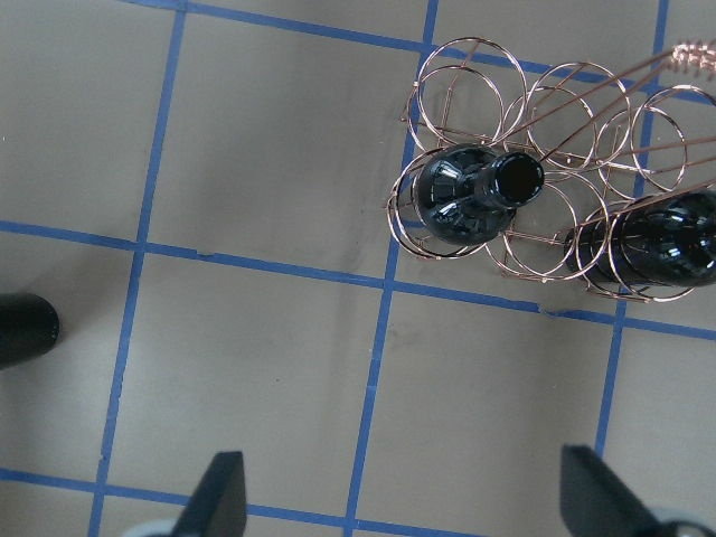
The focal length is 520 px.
Checking: how far is the spot at pixel (75,365) from the spot at pixel (659,435)?
Options: 23 inches | 37 inches
23 inches
Compute the norm of the vector from the spot at pixel (544,337) to the spot at pixel (68,373).
Options: 19 inches | 11 inches | 6 inches
19 inches
How much distance lies between the spot at pixel (269,380) and the spot at pixel (124,105), point to point?
Options: 25 inches | 6 inches | 53 inches | 12 inches
12 inches
Let me know the depth of the spot at pixel (68,373).
Options: 48 inches | 74 inches | 20 inches | 31 inches
20 inches
What's the depth of the spot at pixel (269,380) in this frame?
Options: 20 inches | 14 inches | 28 inches
20 inches
